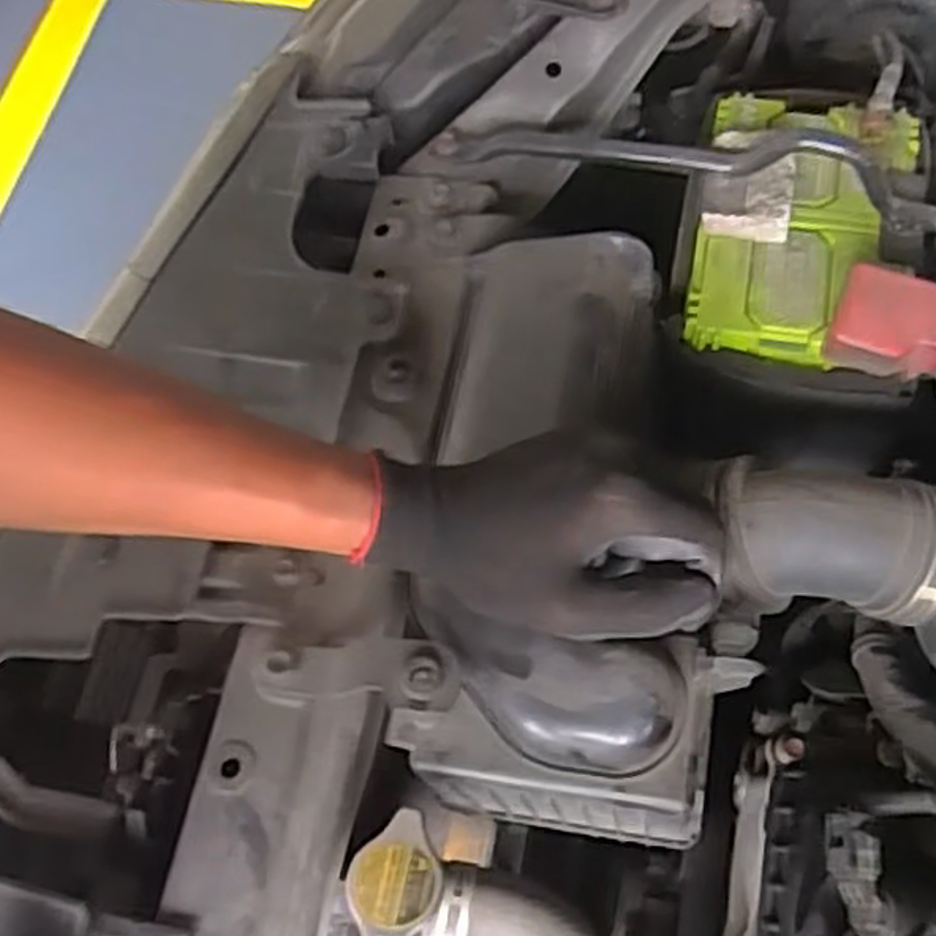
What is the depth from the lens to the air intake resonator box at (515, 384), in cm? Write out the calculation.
Edges: (630, 237), (533, 826)
Real span across the view ≈ 30.5 cm
Span in the image = sqrt((630 - 533)^2 + (826 - 237)^2) = 597 px
Focal length ≈ 980 px
Depth = focal length * real span / span in the image = 980 * 30.5 / 597 = 50.1 cm
